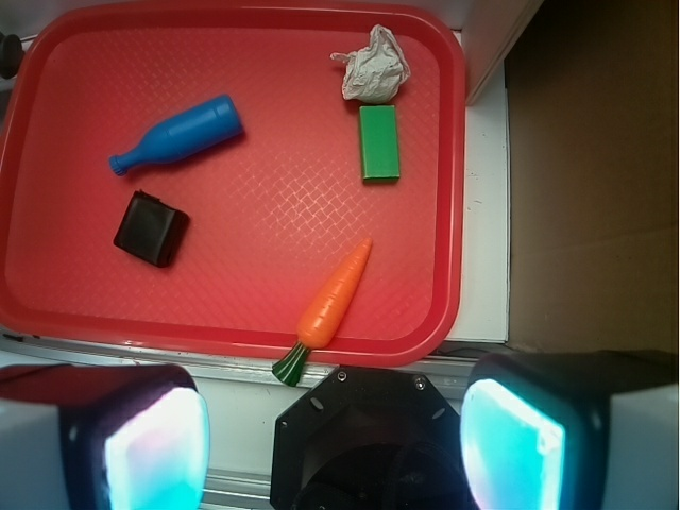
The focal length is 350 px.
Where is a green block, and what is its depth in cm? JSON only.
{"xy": [380, 141], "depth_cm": 28.8}
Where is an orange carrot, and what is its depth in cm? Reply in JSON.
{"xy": [328, 304], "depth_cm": 27.3}
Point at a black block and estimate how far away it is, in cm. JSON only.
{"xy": [152, 226], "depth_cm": 27.5}
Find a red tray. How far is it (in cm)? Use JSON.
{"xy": [265, 308], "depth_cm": 29.3}
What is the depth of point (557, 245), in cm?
23.4
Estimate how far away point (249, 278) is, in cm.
29.5
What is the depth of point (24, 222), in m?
0.306
